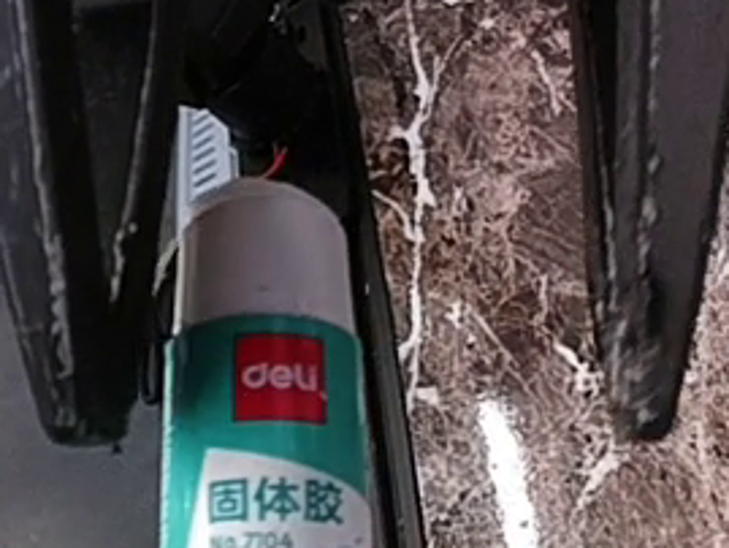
The z-distance from the camera to the point at column 635, row 112 is 7.3 centimetres.
From where the picture was taken, the point at column 353, row 527 is about 9.5 centimetres away.
The z-distance from the camera to the point at column 543, row 543 is 36.7 centimetres.
The Euclidean distance from the point at column 635, row 112 to the point at column 63, row 120 measures 4.9 centimetres.
Measured from the camera, the point at column 318, row 36 sits behind the point at column 269, row 223 by 46.5 centimetres.
The point at column 63, row 120 appears at a camera distance of 7.9 centimetres.
The image puts the point at column 136, row 478 at a depth of 49.6 centimetres.
